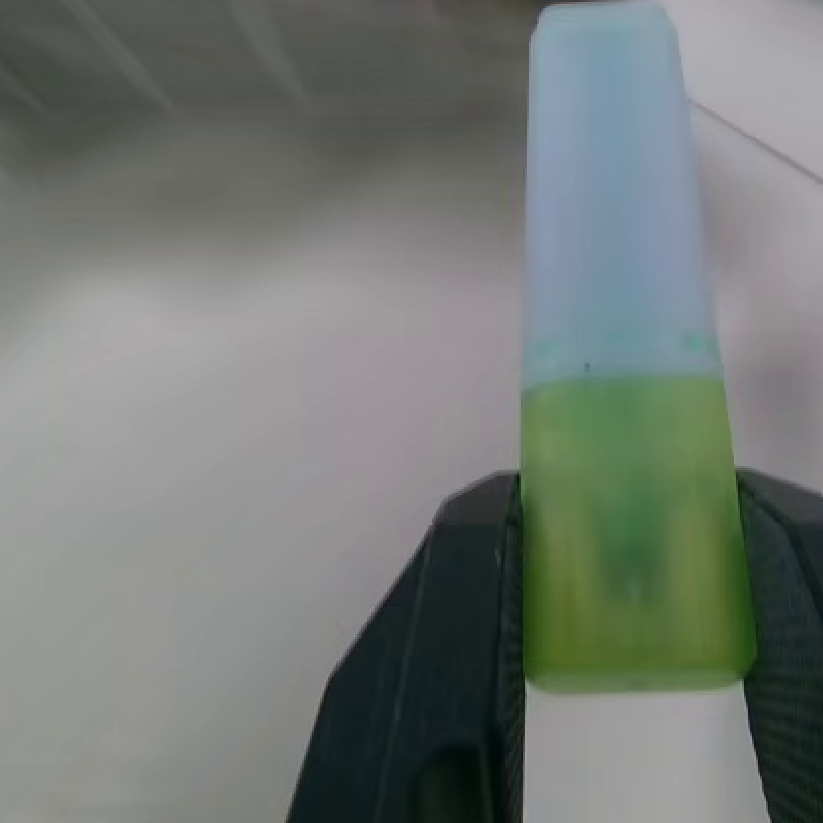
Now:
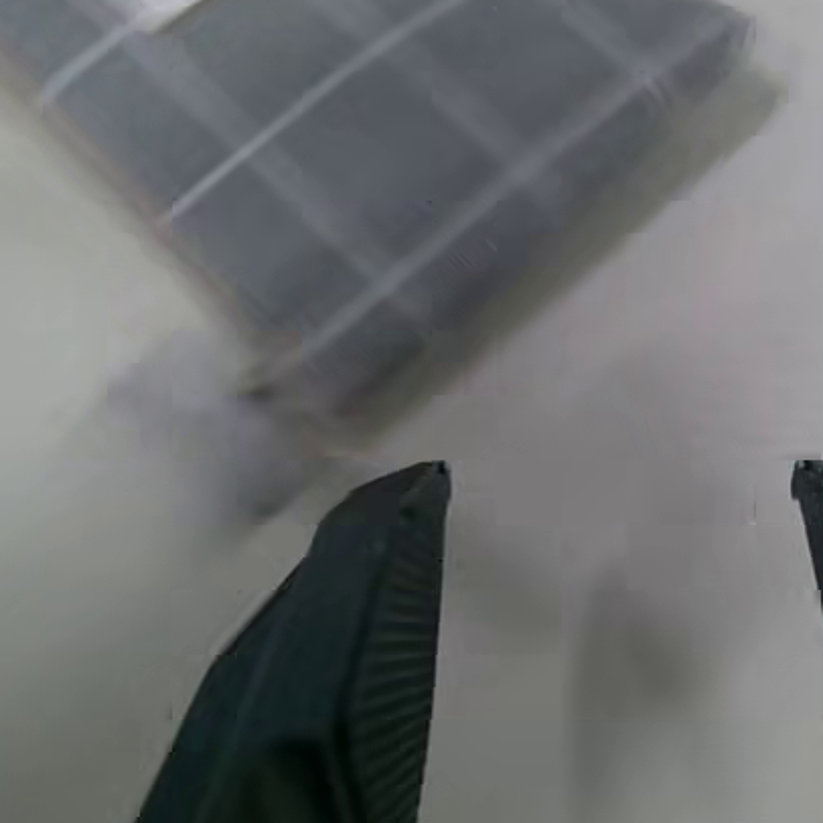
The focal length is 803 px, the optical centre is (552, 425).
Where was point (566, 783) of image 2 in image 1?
out of view
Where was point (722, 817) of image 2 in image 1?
out of view
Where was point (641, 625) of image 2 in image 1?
out of view
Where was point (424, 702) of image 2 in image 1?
on the gripper
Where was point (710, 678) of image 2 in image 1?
out of view
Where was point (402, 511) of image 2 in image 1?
on the gripper
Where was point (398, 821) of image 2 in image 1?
on the gripper
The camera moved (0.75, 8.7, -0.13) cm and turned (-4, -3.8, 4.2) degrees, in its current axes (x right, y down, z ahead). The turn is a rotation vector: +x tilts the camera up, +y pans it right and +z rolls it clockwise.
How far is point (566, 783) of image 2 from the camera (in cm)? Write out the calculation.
In image 1: out of view, so can't triangulate
Estimated depth ≈ 11.8 cm
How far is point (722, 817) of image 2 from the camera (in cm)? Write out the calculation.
In image 1: out of view, so can't triangulate
Estimated depth ≈ 11.5 cm
